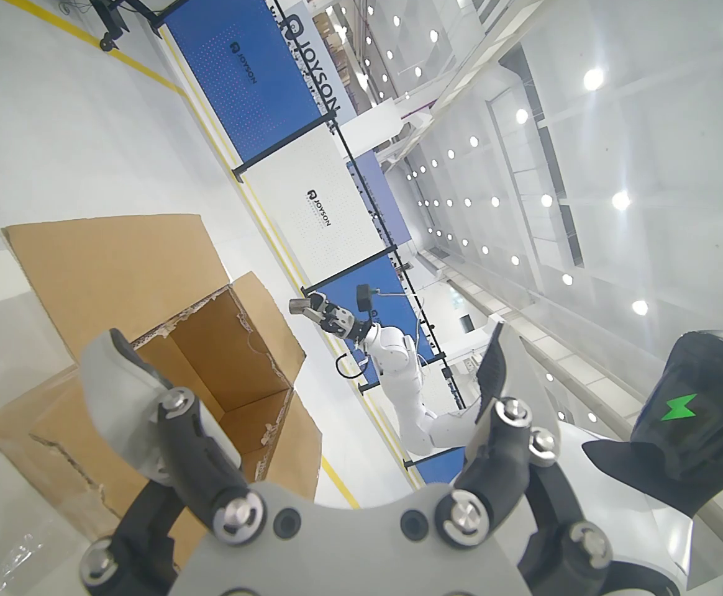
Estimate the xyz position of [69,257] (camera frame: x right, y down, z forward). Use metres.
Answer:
(-0.243, -0.035, 0.230)

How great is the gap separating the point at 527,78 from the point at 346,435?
5697mm

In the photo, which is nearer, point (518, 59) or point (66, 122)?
point (66, 122)

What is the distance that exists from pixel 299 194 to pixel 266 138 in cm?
60.8

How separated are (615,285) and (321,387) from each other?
481.0 cm

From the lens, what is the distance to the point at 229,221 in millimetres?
2499

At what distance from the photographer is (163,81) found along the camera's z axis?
7.927ft

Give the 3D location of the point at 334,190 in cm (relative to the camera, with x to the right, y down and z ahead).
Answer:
(-27.0, -106.9, 301.6)

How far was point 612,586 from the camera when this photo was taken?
0.30 m

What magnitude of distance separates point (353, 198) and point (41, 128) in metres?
2.31

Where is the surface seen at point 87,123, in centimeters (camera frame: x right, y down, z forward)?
(-139.0, -89.4, 140.7)

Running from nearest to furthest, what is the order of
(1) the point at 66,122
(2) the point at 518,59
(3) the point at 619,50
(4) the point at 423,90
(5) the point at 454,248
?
1. (1) the point at 66,122
2. (3) the point at 619,50
3. (2) the point at 518,59
4. (4) the point at 423,90
5. (5) the point at 454,248

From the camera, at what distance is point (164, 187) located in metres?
1.83

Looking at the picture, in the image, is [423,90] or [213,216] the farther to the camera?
[423,90]

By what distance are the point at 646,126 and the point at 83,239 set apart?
5.17 meters

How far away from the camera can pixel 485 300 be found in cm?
688.7

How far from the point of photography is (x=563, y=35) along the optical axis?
3771mm

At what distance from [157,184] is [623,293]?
19.571 feet

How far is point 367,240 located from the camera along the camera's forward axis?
3.15 metres

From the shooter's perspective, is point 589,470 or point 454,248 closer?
point 589,470

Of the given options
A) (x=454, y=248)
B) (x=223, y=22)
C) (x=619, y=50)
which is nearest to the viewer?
(x=223, y=22)

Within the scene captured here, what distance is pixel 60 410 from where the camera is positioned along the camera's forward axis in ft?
0.74

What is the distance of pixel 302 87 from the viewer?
2.80 m
